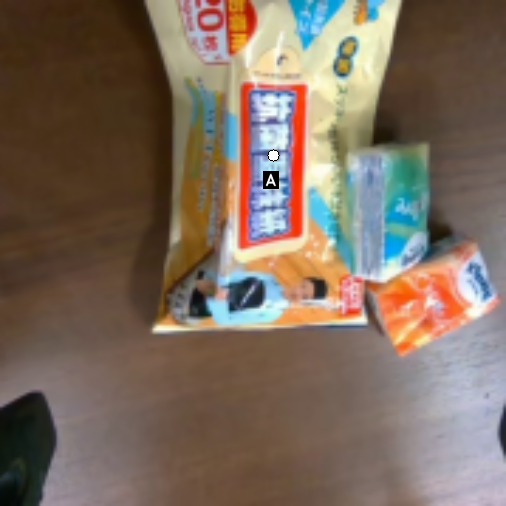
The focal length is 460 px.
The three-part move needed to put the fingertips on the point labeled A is 0 cm to the left, 1 cm up and 17 cm forward.
